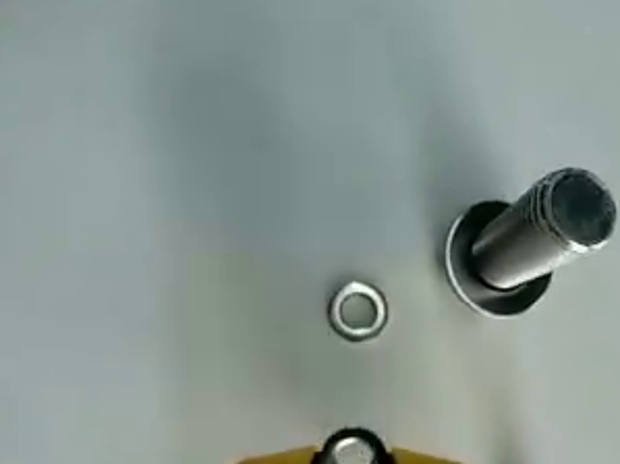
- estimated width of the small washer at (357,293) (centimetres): 1.9
